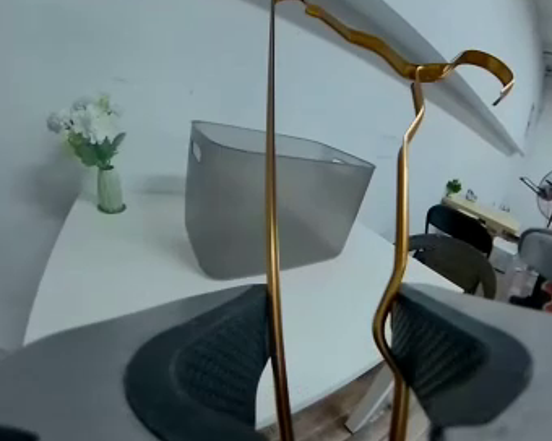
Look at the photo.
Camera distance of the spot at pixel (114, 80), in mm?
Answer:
493 millimeters
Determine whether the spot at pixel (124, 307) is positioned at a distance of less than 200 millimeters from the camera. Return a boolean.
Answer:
False
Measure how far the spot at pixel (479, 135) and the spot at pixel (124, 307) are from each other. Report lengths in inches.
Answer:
100.3 inches
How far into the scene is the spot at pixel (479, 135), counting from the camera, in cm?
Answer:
163.0 centimeters
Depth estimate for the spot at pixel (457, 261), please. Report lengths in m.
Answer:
1.028 meters
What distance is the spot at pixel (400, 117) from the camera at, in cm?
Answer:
100.8 centimeters
